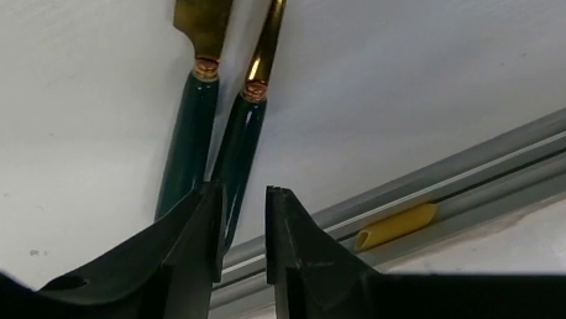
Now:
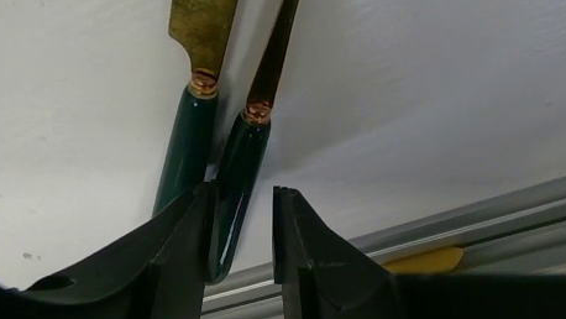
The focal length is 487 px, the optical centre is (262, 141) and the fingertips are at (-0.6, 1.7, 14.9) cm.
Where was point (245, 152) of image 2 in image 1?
[245, 129]
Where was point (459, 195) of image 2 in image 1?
[427, 154]
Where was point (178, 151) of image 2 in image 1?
[184, 133]
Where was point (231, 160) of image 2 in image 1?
[232, 136]
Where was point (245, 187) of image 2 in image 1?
[245, 162]
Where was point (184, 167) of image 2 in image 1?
[190, 147]
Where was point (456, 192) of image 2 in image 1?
[425, 149]
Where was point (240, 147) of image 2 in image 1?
[240, 124]
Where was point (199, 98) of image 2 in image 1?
[202, 81]
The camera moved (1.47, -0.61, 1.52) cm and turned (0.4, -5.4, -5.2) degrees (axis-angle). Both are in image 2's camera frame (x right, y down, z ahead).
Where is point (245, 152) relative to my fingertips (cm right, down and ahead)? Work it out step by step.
In image 1: (245, 129)
Lens distortion: small
With the camera's turn undone = (245, 129) rotated by (-0.4, 5.4, 5.2) degrees = (292, 133)
Shift in x = 292 − 245 = 47 px
Pixels from centre = 292 − 262 = 30 px
Depth = (focal length × move right − pixels from centre × move ahead) ÷ shift = (487 × 1.47 − 30 × 1.52) ÷ 47 = (715.89 − 45.6) ÷ 47 = 670.29 ÷ 47 = 14.3 cm
Right of the camera = (x − centre x) × depth ÷ focal length = (245 − 262) × 14.3 ÷ 487 = -0.5 cm
Down from the camera = (y − centre y) × depth ÷ focal length = (152 − 141) × 14.3 ÷ 487 = 0.3 cm
From the fingertips = (right, down, depth) − fingertips = (-0.5, 0.3, 14.3) − (-0.6, 1.7, 14.9) = (0.1, -1.4, -0.6) cm
Would closing now pinch that exact spot? maybe
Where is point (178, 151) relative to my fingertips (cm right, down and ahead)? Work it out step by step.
In image 1: (184, 133)
Lens distortion: small
With the camera's turn undone = (184, 133) rotated by (-0.4, 5.4, 5.2) degrees = (231, 132)
Shift in x = 231 − 178 = 53 px
Pixels from centre = 231 − 262 = -31 px
Depth = (focal length × move right − pixels from centre × move ahead) ÷ shift = (487 × 1.47 − (-31) × 1.52) ÷ 53 = (715.89 − (-47.12)) ÷ 53 = 763.01 ÷ 53 = 14.4 cm
Right of the camera = (x − centre x) × depth ÷ focal length = (178 − 262) × 14.4 ÷ 487 = -2.5 cm
Down from the camera = (y − centre y) × depth ÷ focal length = (151 − 141) × 14.4 ÷ 487 = 0.3 cm
From the fingertips = (right, down, depth) − fingertips = (-2.5, 0.3, 14.4) − (-0.6, 1.7, 14.9) = (-1.9, -1.4, -0.5) cm
Would closing now pinch that exact spot? maybe
